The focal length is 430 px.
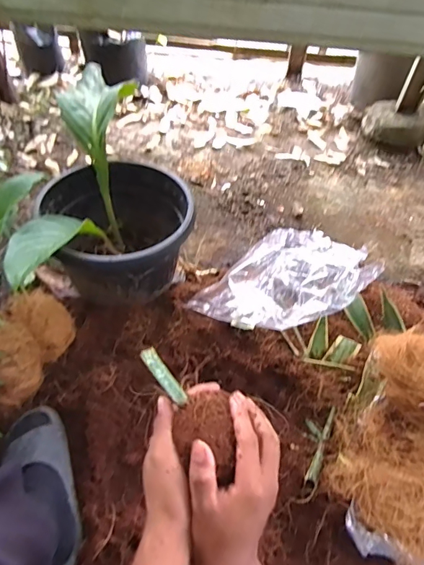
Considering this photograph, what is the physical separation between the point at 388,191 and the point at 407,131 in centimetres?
26.5

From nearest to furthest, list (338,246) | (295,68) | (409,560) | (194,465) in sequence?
(194,465) < (409,560) < (338,246) < (295,68)

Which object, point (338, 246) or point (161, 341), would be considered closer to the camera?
point (161, 341)

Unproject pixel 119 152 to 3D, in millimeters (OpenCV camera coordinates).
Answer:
(-308, -436, 1443)

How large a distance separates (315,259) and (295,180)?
17.07 inches

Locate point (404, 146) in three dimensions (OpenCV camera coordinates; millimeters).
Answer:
(679, -480, 1524)

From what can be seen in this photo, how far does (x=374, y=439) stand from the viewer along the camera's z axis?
2.428ft

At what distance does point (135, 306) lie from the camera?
98.4cm

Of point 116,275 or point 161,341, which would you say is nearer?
point 116,275

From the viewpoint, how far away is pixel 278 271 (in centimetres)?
104.8

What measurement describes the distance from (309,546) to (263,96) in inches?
61.19

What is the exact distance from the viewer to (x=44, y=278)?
1.018m

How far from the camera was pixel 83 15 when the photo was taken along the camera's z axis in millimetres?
536

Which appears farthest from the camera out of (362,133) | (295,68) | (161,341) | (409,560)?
(295,68)

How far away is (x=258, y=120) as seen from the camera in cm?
162.1

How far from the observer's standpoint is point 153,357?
43.0cm

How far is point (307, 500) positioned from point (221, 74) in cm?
174.2

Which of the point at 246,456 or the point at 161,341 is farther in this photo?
the point at 161,341

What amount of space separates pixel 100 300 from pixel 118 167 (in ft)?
1.023

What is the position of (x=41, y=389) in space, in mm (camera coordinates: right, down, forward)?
(-348, 219, 883)

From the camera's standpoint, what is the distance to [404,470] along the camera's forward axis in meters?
0.702

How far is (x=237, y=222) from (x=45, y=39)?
1103 mm

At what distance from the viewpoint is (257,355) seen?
2.978 feet
